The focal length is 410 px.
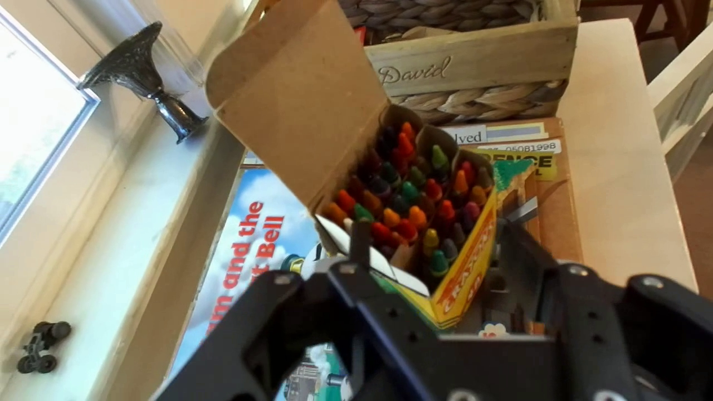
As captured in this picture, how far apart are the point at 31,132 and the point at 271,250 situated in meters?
0.238

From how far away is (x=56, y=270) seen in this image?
0.353 m

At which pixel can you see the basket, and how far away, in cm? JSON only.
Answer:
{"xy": [518, 55], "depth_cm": 30.3}

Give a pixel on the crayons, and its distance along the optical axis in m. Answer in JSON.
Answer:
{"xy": [417, 216], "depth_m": 0.194}

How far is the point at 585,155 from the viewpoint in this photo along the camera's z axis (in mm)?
367

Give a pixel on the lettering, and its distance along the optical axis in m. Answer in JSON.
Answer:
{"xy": [415, 73], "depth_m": 0.331}

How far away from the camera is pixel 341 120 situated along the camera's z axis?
0.183 metres

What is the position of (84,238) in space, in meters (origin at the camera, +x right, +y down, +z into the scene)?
(-0.252, 0.034, 0.376)

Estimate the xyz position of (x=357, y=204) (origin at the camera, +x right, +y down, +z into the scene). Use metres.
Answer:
(-0.001, 0.001, 0.193)

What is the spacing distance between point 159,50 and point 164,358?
296mm

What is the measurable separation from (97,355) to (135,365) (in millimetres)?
32

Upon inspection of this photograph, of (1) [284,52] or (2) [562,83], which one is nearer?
(1) [284,52]

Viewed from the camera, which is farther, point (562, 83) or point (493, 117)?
point (493, 117)

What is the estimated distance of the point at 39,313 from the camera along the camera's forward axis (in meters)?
0.337

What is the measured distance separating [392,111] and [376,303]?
0.431 feet

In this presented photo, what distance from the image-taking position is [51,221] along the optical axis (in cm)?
35.3

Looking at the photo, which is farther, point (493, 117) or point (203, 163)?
point (203, 163)

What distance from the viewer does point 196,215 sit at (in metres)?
0.386

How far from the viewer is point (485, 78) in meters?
0.324

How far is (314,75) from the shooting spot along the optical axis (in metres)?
0.163
